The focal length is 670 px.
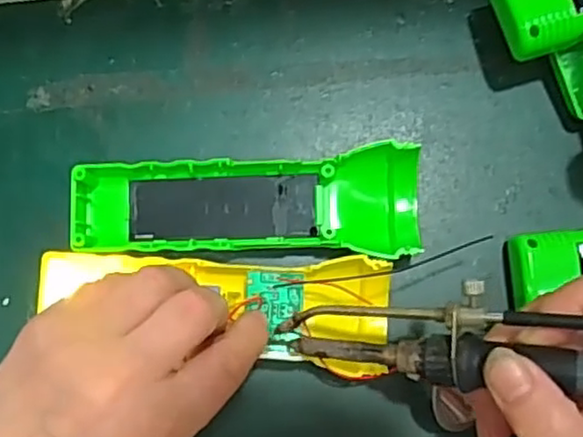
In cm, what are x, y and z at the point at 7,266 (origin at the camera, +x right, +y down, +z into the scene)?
(-14.4, 2.4, 33.0)

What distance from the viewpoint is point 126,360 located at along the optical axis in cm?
22.2

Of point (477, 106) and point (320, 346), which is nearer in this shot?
point (320, 346)

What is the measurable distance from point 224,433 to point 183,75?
17.9cm

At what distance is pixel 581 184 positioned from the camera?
334 mm

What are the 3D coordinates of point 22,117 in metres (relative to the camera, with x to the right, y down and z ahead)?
(-0.139, -0.053, 0.341)

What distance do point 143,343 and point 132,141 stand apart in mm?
139

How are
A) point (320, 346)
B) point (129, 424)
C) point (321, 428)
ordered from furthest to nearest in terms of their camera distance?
point (321, 428), point (320, 346), point (129, 424)

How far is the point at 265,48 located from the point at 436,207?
0.116 metres

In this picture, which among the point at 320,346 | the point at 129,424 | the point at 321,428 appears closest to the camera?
the point at 129,424

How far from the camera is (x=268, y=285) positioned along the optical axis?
0.991 ft

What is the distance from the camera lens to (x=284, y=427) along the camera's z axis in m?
0.317

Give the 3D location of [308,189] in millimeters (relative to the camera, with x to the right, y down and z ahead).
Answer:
(8, -13, 323)

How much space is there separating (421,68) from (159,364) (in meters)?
0.201

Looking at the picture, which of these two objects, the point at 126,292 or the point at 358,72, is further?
the point at 358,72

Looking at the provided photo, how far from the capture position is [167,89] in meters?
0.342

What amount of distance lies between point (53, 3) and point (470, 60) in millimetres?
214

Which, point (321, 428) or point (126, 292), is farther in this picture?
point (321, 428)

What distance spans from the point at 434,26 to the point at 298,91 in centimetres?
7.4

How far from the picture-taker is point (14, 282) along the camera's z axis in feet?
1.077

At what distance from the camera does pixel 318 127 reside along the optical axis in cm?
33.9

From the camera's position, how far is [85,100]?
1.118 feet

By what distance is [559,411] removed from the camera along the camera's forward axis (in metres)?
0.230
